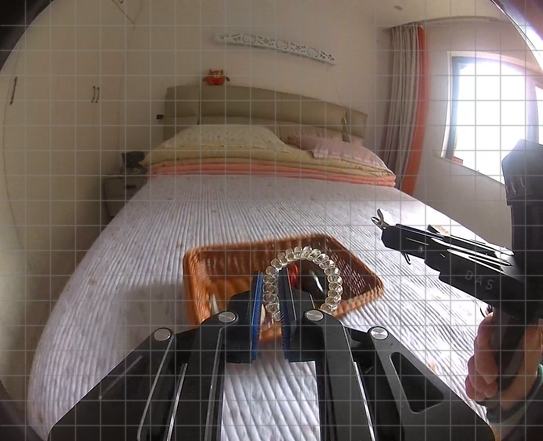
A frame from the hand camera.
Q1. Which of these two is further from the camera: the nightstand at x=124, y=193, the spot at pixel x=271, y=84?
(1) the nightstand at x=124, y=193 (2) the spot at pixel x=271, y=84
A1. 2

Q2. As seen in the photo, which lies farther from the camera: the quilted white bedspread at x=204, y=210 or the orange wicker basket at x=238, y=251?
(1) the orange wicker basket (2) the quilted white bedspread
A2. 2

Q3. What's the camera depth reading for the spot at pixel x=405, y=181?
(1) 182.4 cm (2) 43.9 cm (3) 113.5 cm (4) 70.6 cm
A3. 1

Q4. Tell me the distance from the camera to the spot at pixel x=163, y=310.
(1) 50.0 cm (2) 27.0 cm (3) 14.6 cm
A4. 2

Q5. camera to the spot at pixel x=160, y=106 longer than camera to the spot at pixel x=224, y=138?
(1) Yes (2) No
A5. 1

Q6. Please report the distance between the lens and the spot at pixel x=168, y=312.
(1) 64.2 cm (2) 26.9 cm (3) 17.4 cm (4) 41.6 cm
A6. 2

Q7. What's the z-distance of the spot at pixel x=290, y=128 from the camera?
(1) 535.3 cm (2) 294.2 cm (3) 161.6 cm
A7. 3

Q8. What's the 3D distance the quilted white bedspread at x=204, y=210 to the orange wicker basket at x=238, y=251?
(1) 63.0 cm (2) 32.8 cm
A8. 2

